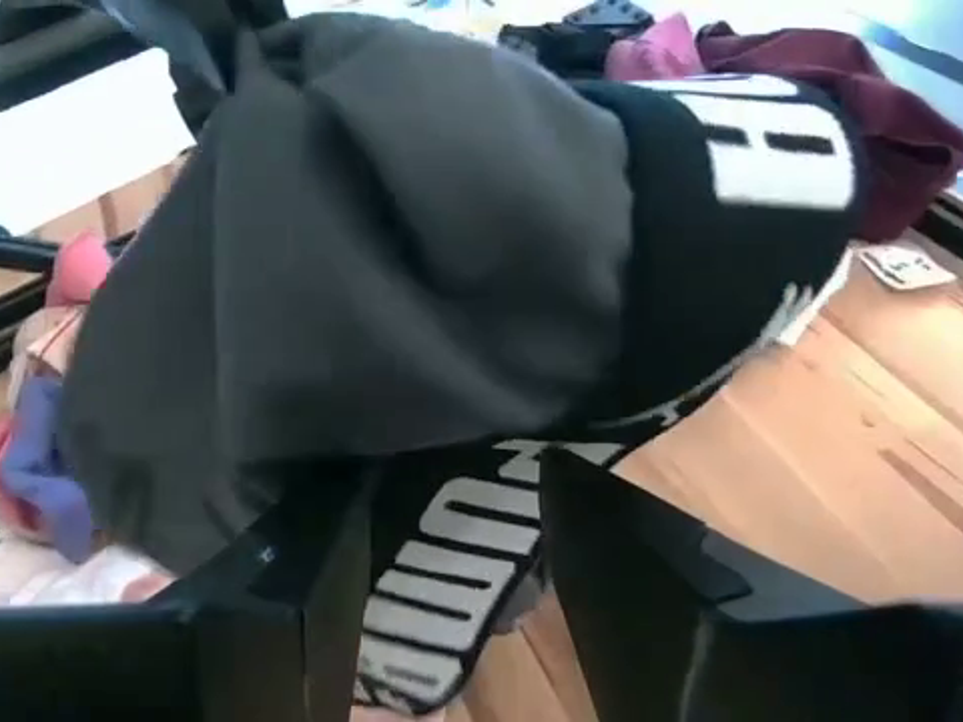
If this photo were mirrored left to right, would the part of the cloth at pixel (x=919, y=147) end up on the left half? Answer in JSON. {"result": "yes"}
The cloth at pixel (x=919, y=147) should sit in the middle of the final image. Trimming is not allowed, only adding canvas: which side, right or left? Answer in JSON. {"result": "right"}
